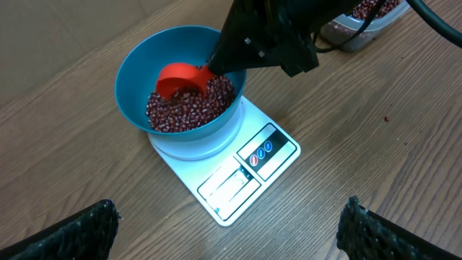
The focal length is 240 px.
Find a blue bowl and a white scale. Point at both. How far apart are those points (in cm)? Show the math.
Blue bowl: at (183, 43), depth ≈ 34.5 cm
White scale: at (228, 165), depth ≈ 32.0 cm
Gap across the image ≈ 18.8 cm
Depth gap = 34.5 - 32.0 = 2.5 cm
Distance = √(gap across the image² + depth gap²) = √(18.8² + 2.5²) = 19.0 cm
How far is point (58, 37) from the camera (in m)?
0.426
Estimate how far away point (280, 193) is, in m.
0.318
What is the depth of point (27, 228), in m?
0.328
